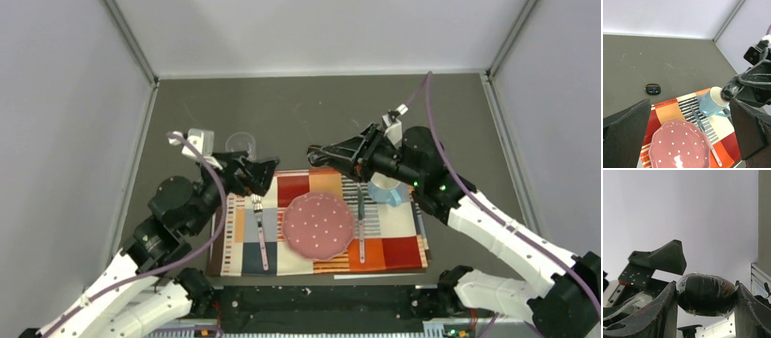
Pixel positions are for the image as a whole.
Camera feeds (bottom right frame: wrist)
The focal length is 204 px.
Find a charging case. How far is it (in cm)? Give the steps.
Position in the image: (706, 295)
Edge pixels: (704, 315), (708, 275)
Size in the image = sqrt((708 - 704)^2 + (315 - 275)^2) = 40 px
Actual size ≈ 2.5 cm
Distance from the camera = focal length * actual size / size in the image = 204 * 2.5 / 40 = 12.8 cm
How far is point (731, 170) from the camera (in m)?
0.714
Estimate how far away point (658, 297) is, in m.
0.107
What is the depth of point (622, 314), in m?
0.266
